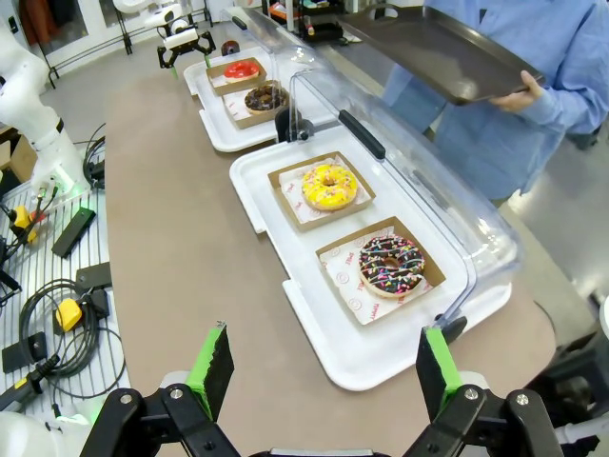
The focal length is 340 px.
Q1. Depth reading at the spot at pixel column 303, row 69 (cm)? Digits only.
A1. 50.5

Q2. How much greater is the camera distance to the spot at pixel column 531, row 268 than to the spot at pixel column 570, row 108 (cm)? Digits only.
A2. 107.9

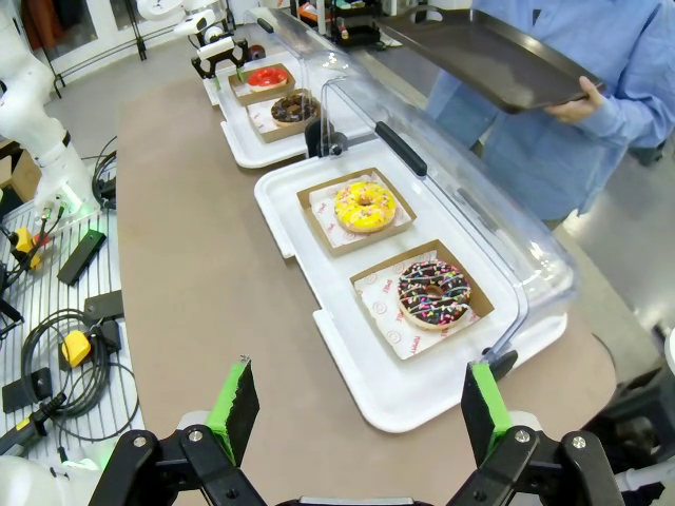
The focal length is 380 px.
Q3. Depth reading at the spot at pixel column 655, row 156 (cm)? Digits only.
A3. 206.1

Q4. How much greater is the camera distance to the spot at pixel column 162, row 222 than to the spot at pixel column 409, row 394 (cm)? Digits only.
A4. 18.7

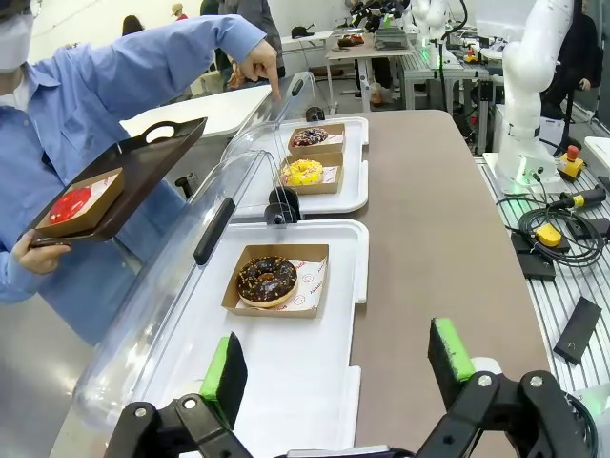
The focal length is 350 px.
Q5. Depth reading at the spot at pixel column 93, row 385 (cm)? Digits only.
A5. 25.3

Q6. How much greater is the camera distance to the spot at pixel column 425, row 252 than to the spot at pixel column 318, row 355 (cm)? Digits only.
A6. 11.8

